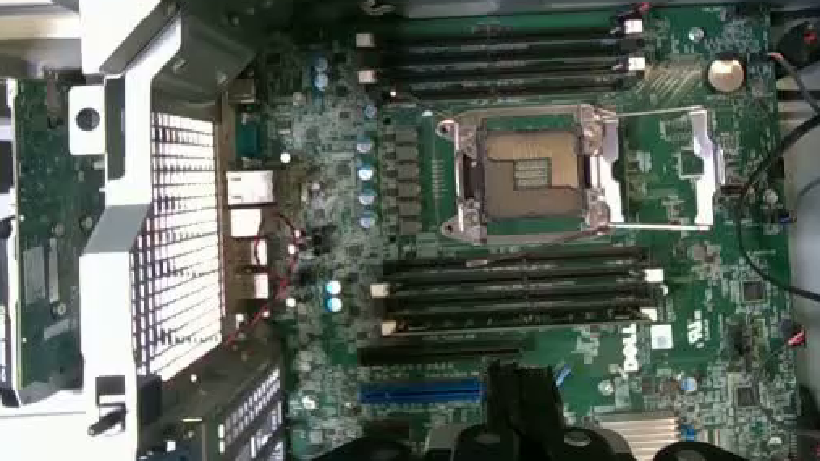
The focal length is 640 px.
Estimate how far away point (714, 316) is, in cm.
35.1
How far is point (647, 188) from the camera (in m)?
0.355
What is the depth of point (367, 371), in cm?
35.3
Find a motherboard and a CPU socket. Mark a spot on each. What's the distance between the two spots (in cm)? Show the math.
Motherboard: at (502, 188), depth ≈ 35.5 cm
CPU socket: at (534, 180), depth ≈ 35.6 cm
Gap across the image ≈ 1.9 cm
Depth gap = 35.6 − 35.5 = 0.1 cm
Total distance = √(gap across the image² + depth gap²) = √(1.9² + 0.1²) = 1.9 cm
